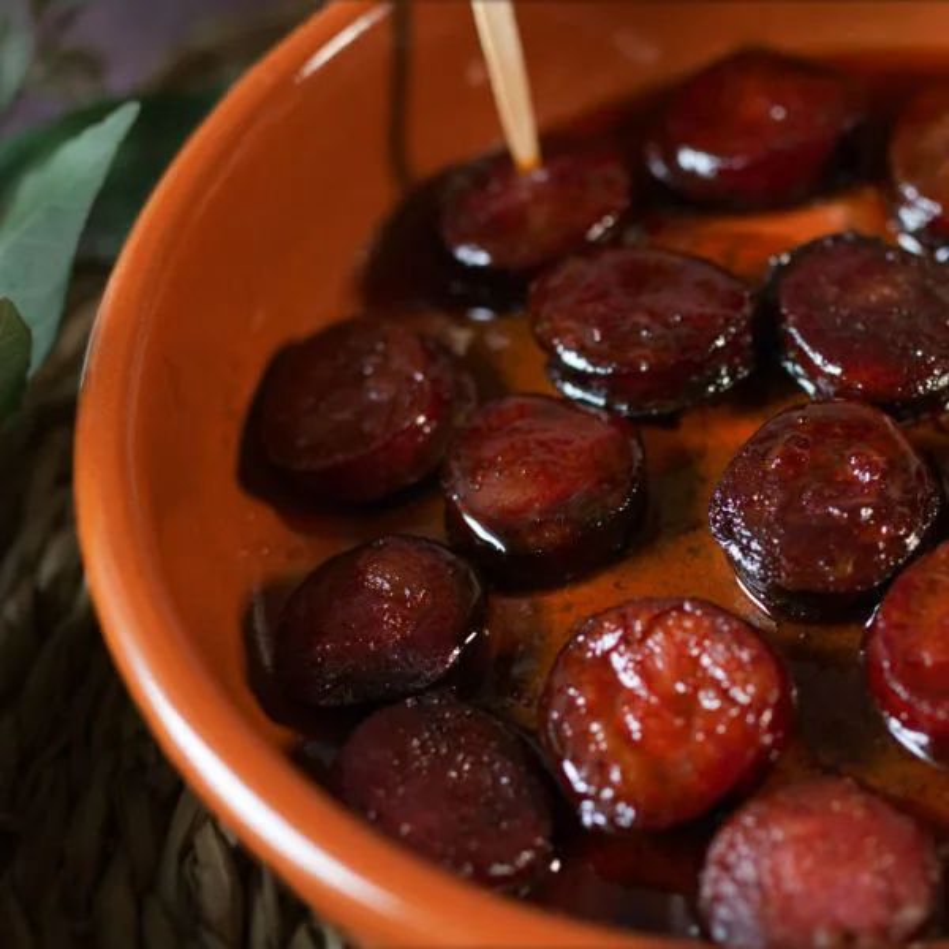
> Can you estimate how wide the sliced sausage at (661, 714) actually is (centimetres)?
I'd say 3.0 cm.
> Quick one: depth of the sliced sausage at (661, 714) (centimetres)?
Roughly 25.6 cm.
